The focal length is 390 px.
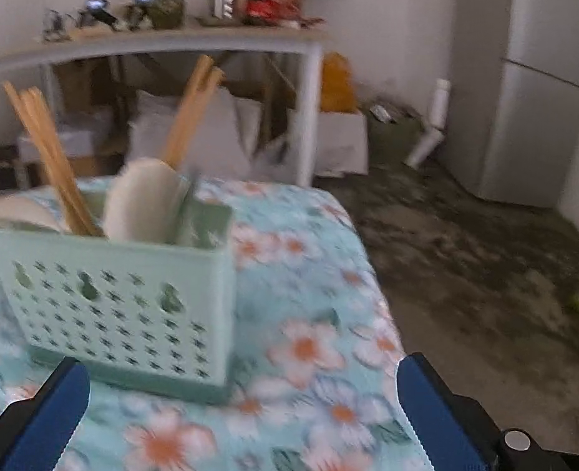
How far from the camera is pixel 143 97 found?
1417mm

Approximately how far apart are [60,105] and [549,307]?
87.55 inches

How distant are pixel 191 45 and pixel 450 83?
165.3 centimetres

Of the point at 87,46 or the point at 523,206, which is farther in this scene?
the point at 523,206

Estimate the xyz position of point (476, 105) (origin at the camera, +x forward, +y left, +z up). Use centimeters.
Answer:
(171.4, -96.7, 66.0)

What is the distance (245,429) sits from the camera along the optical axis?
249 millimetres

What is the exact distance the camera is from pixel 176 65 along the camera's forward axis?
1870 millimetres

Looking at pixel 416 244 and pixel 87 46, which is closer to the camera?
pixel 87 46

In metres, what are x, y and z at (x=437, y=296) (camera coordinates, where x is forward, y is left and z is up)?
(1.172, -0.483, -0.190)

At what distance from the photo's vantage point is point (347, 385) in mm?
284

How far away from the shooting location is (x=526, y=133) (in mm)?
1605

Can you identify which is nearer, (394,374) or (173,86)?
(394,374)

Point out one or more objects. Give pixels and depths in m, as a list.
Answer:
- tall grey fridge [525,52]: 1.390 m
- mint green utensil holder [123,308]: 0.227 m

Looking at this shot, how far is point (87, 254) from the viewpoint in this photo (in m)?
0.206

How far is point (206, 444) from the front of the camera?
235 mm

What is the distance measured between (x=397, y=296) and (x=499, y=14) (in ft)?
4.673

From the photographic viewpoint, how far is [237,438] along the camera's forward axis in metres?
0.242

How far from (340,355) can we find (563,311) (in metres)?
1.298
